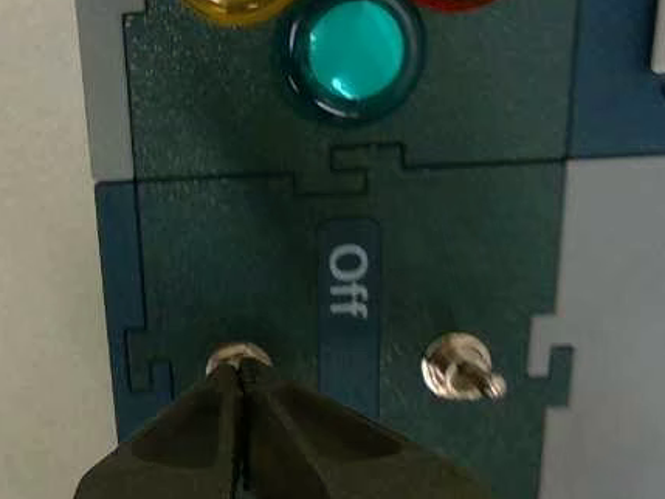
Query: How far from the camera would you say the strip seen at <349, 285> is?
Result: 16.3cm
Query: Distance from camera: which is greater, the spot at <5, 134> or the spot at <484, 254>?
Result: the spot at <5, 134>
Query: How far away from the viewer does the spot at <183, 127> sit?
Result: 14.9cm
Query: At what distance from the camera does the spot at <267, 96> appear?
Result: 15.0cm
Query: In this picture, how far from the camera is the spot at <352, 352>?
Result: 16.7cm
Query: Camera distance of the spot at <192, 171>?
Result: 15.1cm
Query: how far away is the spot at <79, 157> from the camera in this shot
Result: 22.8cm
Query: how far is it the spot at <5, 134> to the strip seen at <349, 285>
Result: 14.3cm
